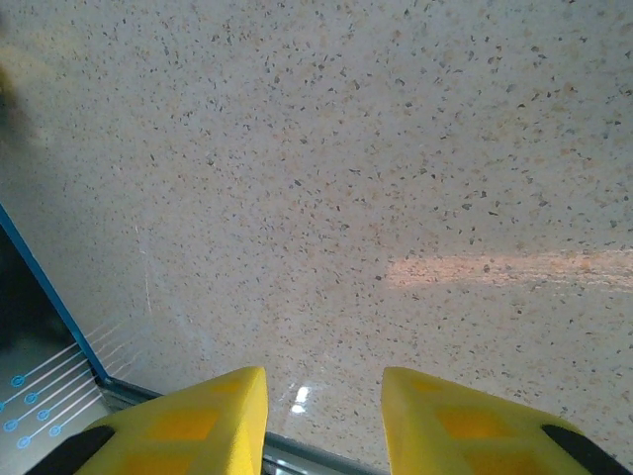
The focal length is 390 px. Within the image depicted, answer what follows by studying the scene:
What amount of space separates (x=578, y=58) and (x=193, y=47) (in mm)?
194

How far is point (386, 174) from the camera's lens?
0.645ft

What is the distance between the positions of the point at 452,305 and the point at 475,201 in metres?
0.06

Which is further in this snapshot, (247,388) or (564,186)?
(564,186)

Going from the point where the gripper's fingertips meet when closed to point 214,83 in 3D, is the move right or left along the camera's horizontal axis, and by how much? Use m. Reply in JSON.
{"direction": "left", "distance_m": 0.063}

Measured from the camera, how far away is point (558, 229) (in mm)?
165

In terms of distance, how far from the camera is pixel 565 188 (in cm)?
15.7

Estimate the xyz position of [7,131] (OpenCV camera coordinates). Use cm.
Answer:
(-33.5, -11.9, 41.3)

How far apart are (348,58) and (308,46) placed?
2.3 centimetres

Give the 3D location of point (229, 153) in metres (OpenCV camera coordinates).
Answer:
(-0.057, -0.056, 0.249)

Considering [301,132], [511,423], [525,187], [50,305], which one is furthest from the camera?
[50,305]

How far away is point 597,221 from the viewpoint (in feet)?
0.51

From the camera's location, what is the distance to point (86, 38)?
273mm

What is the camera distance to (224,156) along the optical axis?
0.25 m

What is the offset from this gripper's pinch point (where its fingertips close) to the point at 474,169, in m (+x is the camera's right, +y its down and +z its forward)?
(0.069, -0.067, 0.080)

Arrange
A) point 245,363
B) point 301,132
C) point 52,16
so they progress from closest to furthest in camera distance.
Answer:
point 301,132
point 52,16
point 245,363

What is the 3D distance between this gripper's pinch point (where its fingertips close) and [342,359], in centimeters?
19.9

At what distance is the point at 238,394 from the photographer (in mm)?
75

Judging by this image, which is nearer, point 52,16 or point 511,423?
point 511,423

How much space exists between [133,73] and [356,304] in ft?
0.71

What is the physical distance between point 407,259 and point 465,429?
14.7 cm

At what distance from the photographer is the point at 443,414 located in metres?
0.07

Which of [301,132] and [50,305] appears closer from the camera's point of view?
[301,132]

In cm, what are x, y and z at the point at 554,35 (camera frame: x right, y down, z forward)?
(8.4, -7.4, 13.6)

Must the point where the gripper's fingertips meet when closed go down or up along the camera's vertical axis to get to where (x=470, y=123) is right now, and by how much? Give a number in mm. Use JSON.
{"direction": "up", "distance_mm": 85}

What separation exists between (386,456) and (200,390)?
288mm

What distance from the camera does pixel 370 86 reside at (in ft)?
0.59
